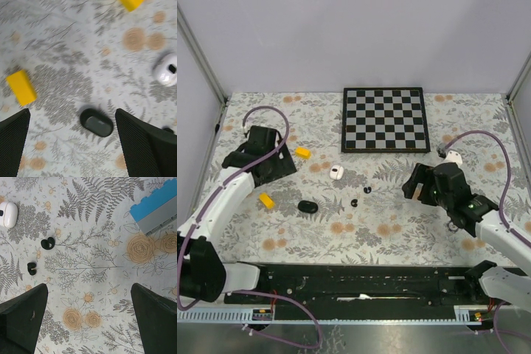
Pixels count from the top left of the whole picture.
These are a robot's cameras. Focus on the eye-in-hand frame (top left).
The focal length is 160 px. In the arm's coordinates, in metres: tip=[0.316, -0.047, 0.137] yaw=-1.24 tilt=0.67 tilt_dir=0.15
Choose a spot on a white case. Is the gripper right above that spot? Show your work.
White case: at (169, 69)
Spot straight below the gripper: (63, 85)
Gap right in the image: about 0.175 m
Gap up in the image: about 0.028 m
Image right, in the arm's axes = (cos(yaw), sin(yaw)) = (cos(-1.24), sin(-1.24)) = (0.325, -0.946)
Image up, in the arm's axes = (-sin(yaw), cos(yaw)) = (0.946, 0.325)
Move = gap right * image right + gap up * image up = 0.175 * (0.325, -0.946) + 0.028 * (0.946, 0.325) = (0.083, -0.156) m
Target = tip + move = (0.316, -0.047) + (0.083, -0.156) = (0.399, -0.203) m
Length of the move = sqrt(0.083^2 + (-0.156)^2) = 0.177 m
Lined up (within 0.02 m)? 0.177 >= 0.02, so no
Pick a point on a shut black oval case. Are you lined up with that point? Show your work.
Shut black oval case: at (96, 122)
Spot straight below the gripper: (63, 85)
Gap right in the image: about 0.053 m
Gap up in the image: about -0.062 m
Image right, in the arm's axes = (cos(yaw), sin(yaw)) = (cos(-1.24), sin(-1.24)) = (0.325, -0.946)
Image up, in the arm's axes = (-sin(yaw), cos(yaw)) = (0.946, 0.325)
Move = gap right * image right + gap up * image up = 0.053 * (0.325, -0.946) + (-0.062) * (0.946, 0.325) = (-0.041, -0.070) m
Target = tip + move = (0.316, -0.047) + (-0.041, -0.070) = (0.275, -0.117) m
Length of the move = sqrt((-0.041)^2 + (-0.070)^2) = 0.081 m
Lined up (within 0.02 m)? 0.081 >= 0.02, so no
